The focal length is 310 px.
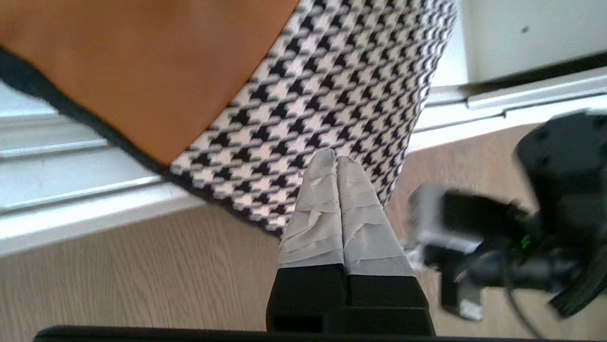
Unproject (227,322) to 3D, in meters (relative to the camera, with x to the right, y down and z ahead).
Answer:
(-0.100, 0.192, 0.397)

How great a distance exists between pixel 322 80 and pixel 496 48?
0.485m

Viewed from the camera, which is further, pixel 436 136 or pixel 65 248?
pixel 436 136

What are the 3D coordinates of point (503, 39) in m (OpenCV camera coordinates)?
(0.356, -0.242, 0.546)

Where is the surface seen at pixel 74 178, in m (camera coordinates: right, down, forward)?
(-0.195, 0.004, 0.258)

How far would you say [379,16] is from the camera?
274 mm

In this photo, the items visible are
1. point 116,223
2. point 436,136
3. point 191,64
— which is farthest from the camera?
point 436,136

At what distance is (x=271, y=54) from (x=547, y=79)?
0.494m

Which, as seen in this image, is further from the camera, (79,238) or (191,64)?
(79,238)

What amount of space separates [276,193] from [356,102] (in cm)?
10.4

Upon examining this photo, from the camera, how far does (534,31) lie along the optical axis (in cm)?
50.6

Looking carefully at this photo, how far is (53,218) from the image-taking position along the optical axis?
250mm

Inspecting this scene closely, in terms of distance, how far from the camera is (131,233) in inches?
13.37

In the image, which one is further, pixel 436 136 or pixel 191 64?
pixel 436 136

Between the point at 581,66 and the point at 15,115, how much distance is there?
2.288 feet

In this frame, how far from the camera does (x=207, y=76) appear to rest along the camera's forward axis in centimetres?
20.8

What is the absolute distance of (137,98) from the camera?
19.8cm

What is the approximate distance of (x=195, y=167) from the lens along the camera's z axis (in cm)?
23.1

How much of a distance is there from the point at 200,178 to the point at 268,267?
0.767 ft

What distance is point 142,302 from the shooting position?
1.128 feet

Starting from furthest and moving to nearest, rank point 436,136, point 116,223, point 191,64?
point 436,136, point 116,223, point 191,64

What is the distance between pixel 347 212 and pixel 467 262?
0.604 ft

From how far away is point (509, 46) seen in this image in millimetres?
541
